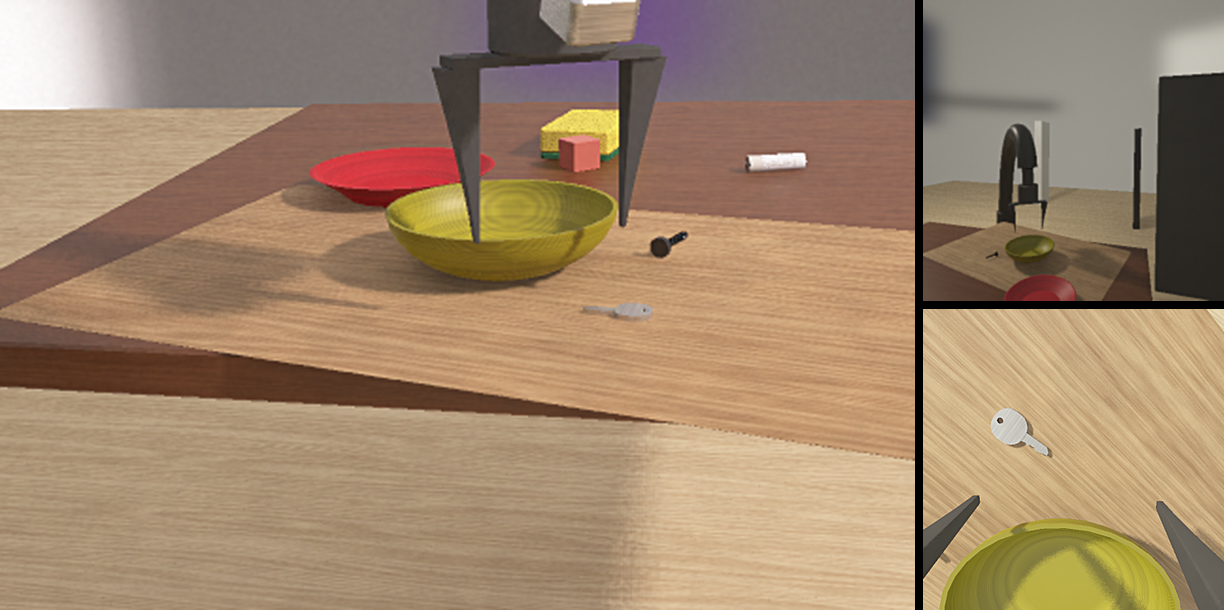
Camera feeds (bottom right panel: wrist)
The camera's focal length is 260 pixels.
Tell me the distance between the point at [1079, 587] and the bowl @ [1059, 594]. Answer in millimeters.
I'd say 17 millimeters.
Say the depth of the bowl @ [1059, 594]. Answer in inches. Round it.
Depth: 8 inches.
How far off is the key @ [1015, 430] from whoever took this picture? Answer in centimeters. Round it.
It's roughly 17 centimeters from the lens.
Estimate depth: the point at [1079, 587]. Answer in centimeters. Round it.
20 centimeters from the camera.
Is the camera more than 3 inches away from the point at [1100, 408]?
yep
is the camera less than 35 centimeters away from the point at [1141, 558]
yep
